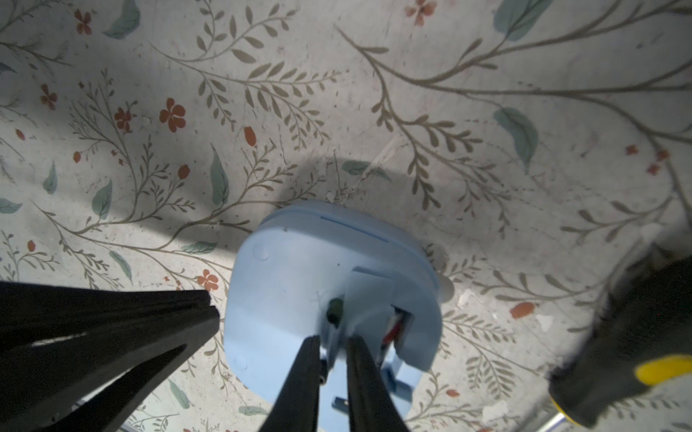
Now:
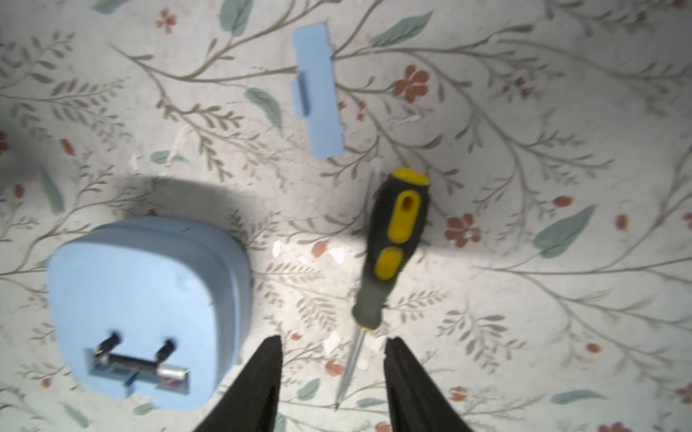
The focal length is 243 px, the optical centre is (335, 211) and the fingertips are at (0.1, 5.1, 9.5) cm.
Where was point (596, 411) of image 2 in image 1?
out of view
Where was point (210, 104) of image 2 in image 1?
[442, 118]
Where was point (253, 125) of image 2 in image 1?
[492, 153]
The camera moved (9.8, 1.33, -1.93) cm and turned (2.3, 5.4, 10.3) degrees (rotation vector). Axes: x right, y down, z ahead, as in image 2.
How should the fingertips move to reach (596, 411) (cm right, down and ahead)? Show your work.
Same point in image 1: out of view, so can't triangulate
Depth ≈ 15.5 cm
Right of the camera ≈ 16.7 cm
Down from the camera ≈ 11.9 cm
Offset = (right, down, depth) − fingertips = (16.7, 11.9, 15.5) − (0.1, 5.1, 9.5) = (16.6, 6.8, 6.0) cm
Between the fingers? no
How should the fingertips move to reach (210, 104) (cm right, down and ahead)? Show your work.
Same point in image 1: (442, 118)
Lens distortion: small
Corrected for the turn = (442, 118) rotated by (-2.3, -5.4, -10.3) degrees = (398, 117)
Parallax in x = 398 − 210 = 188 px
Pixels from centre = 398 − 335 = 63 px
Depth = (focal length × move right − pixels from centre × move ahead) / parallax = (243 × 9.8 − 63 × (-1.93)) / 188 = (2381.4 − (-121.59)) / 188 = 2502.99 / 188 = 13.3 cm
Right of the camera ≈ -6.9 cm
Down from the camera ≈ -5.5 cm
Offset = (right, down, depth) − fingertips = (-6.9, -5.5, 13.3) − (0.1, 5.1, 9.5) = (-7.0, -10.6, 3.8) cm
Between the fingers? no
